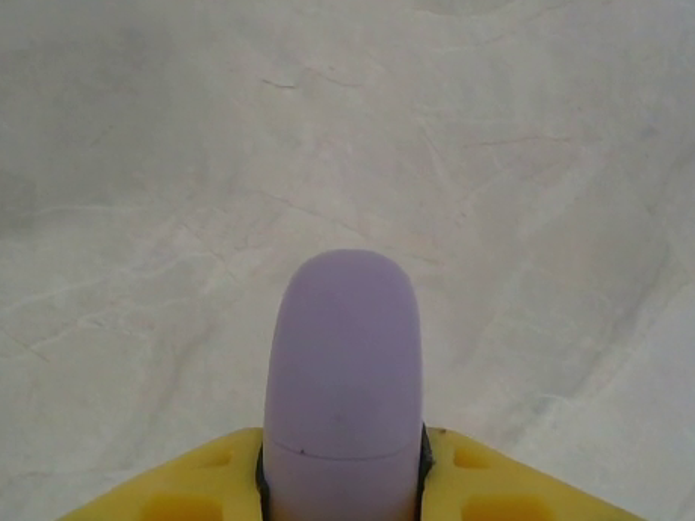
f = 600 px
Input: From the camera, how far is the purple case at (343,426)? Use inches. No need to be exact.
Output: I'd say 3 in.
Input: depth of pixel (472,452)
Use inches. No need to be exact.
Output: About 3 in.
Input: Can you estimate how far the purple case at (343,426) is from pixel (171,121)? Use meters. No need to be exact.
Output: Straight line: 0.10 m.
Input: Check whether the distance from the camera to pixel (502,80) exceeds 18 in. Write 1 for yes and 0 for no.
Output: 0
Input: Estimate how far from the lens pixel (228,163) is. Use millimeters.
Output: Maybe 154 mm.
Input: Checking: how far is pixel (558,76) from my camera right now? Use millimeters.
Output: 222 mm, roughly.
